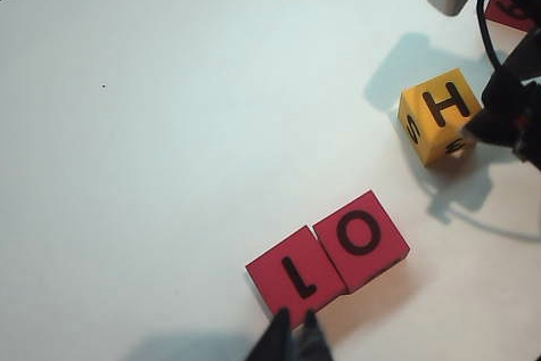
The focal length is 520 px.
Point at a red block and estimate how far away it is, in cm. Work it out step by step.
Position in the image: (362, 241)
Opposite edges: (341, 208), (380, 272)
Apparent size = sqrt((380 - 341)^2 + (272 - 208)^2) = 75 px
Physical size: about 5.2 cm
Distance = focal length * physical size / apparent size = 520 * 5.2 / 75 = 36.1 cm
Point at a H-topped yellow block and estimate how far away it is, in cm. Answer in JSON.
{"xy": [435, 107], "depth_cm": 39.6}
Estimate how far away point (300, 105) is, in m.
0.465
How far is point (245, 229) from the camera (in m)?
0.425
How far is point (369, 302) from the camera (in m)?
0.399
